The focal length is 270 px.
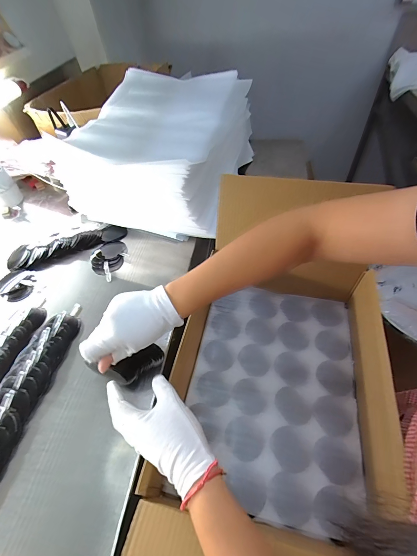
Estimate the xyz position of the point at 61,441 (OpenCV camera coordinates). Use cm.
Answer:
(-19.5, 21.7, 35.7)

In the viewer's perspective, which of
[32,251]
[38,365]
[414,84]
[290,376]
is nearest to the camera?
[38,365]

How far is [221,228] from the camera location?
1.756 ft

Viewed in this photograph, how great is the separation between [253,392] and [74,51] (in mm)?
1387

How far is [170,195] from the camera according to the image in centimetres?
51.9

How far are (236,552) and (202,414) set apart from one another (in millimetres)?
258

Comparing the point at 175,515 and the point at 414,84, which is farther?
the point at 414,84

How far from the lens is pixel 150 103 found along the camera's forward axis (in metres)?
0.649

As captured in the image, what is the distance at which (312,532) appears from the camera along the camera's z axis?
372 mm

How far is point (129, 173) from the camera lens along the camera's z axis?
511 millimetres

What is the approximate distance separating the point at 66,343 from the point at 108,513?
24.1cm

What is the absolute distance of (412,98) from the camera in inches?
44.48

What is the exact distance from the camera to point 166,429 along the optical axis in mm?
278

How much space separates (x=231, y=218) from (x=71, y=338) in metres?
0.357

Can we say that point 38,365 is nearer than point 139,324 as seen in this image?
No

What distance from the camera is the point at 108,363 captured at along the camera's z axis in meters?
0.333

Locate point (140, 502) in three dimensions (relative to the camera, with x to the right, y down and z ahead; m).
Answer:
(-0.078, 0.257, 0.308)

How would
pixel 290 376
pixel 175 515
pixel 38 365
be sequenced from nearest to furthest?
1. pixel 175 515
2. pixel 38 365
3. pixel 290 376

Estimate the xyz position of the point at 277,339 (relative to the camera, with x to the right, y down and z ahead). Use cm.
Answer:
(14.3, 12.8, 55.9)

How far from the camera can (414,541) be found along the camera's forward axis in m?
0.187

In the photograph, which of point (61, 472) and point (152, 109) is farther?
point (152, 109)

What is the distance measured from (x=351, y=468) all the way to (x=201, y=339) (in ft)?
1.056

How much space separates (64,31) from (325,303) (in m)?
1.343
